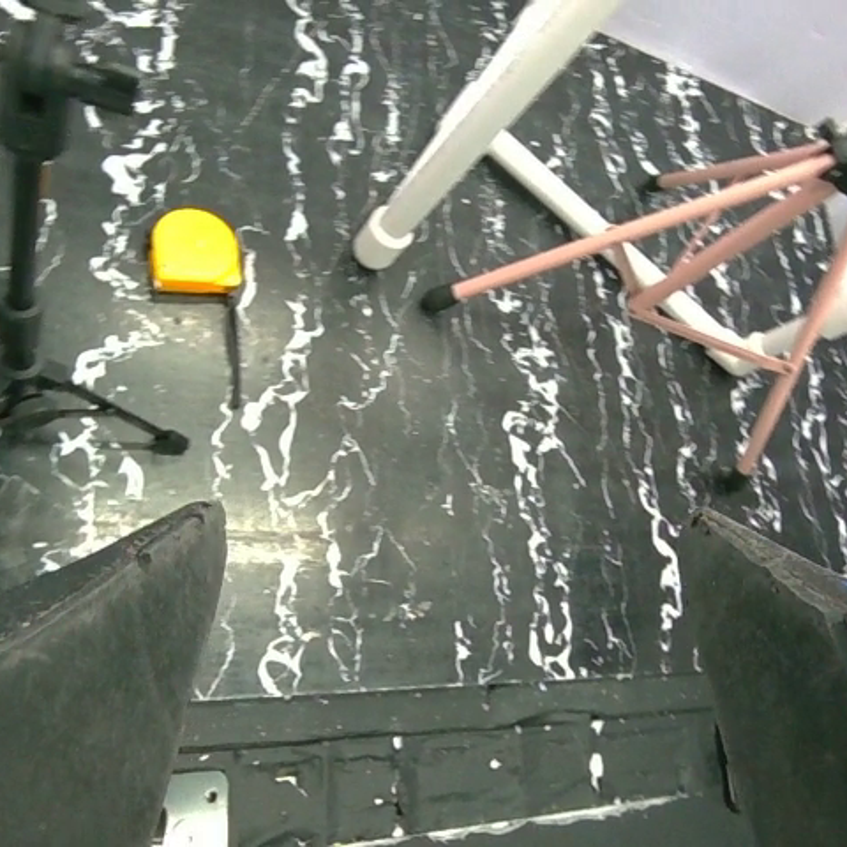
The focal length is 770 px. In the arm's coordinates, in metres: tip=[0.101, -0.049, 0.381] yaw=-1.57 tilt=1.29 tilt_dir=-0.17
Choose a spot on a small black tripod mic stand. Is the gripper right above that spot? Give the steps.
Small black tripod mic stand: pixel (52, 78)
Going straight down, the gripper lands at: (136, 656)
Gap right in the picture ≈ -0.088 m
Gap up in the picture ≈ 0.124 m
Picture right, in the arm's axes = (cos(yaw), sin(yaw)) = (cos(-1.57), sin(-1.57)) = (0.001, -1.000)
Picture up, in the arm's axes = (-sin(yaw), cos(yaw)) = (1.000, 0.001)
Move = gap right × picture right + gap up × picture up = -0.088 × (0.001, -1.000) + 0.124 × (1.000, 0.001) = (0.124, 0.088) m
Target = tip + move = (0.101, -0.049) + (0.124, 0.088) = (0.225, 0.039) m
Length of the move = √(0.124² + 0.088²) = 0.152 m
Lined up (within 0.02 m)? 0.152 ≥ 0.02, so no
